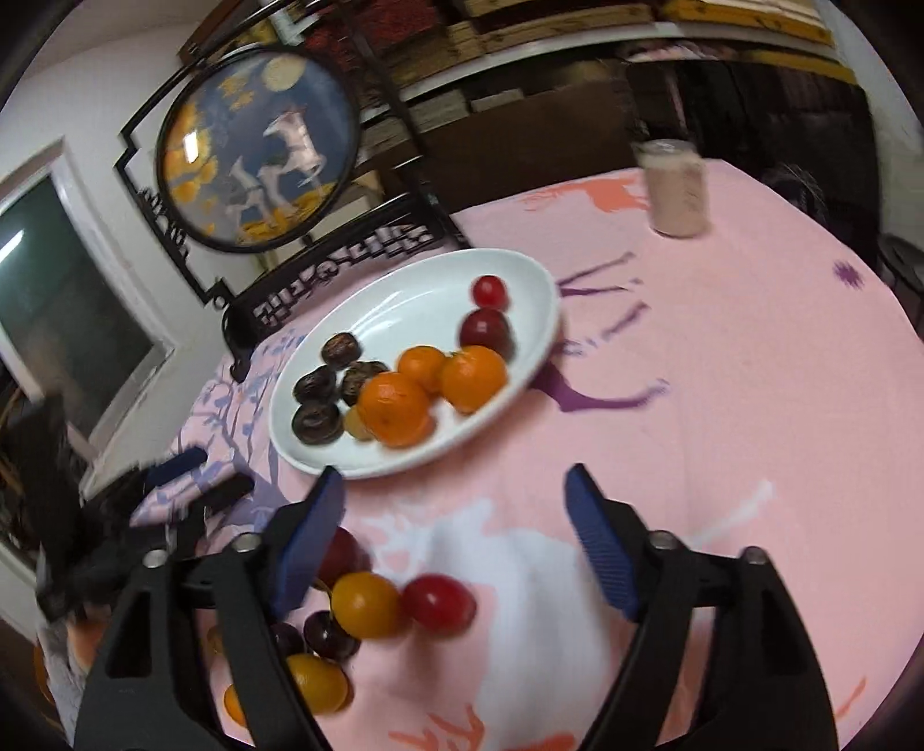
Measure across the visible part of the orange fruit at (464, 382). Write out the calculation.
True span ≈ 4.0 cm
Edges: (447, 400), (495, 352)
Span in the image = √((495 - 447)² + (400 - 352)²) = 68 px
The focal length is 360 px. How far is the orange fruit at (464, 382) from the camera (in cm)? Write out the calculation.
Distance from the camera = focal length × true span / span in the image = 360 × 4.0 / 68 = 21.2 cm
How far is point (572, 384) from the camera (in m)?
0.214
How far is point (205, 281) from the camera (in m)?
1.126
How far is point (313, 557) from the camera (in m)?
0.082
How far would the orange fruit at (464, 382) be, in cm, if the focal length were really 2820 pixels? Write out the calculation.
Distance from the camera = focal length × true span / span in the image = 2820 × 4.0 / 68 = 165.9 cm
